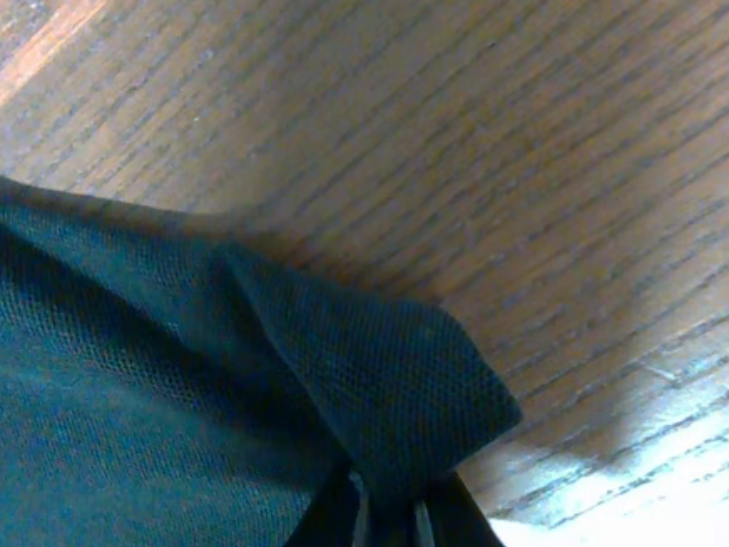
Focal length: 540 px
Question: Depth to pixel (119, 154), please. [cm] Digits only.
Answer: 10.0

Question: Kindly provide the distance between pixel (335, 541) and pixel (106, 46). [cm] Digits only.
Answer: 8.9

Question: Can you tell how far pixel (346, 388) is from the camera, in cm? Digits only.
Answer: 9.1

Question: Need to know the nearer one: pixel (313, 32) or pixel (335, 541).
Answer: pixel (335, 541)

